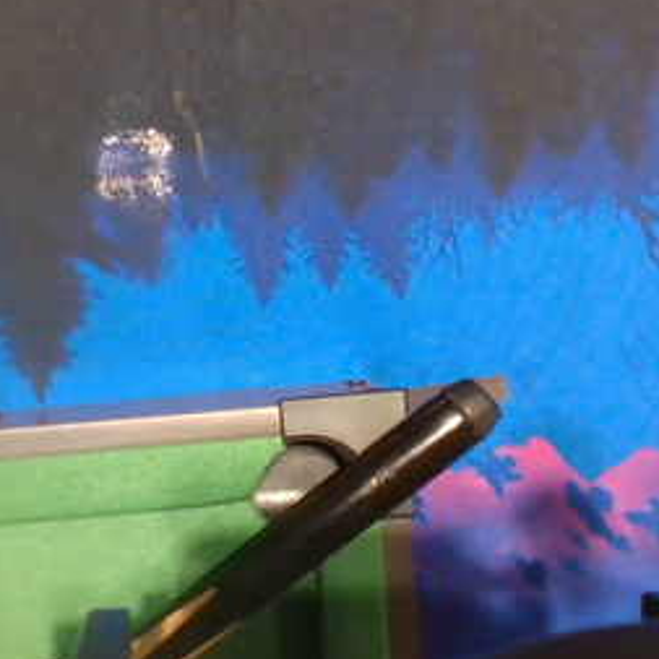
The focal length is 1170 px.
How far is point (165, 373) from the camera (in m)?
0.426
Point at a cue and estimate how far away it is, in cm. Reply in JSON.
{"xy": [449, 425], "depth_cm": 33.2}
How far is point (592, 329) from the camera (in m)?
0.425
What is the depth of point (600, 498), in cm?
42.7
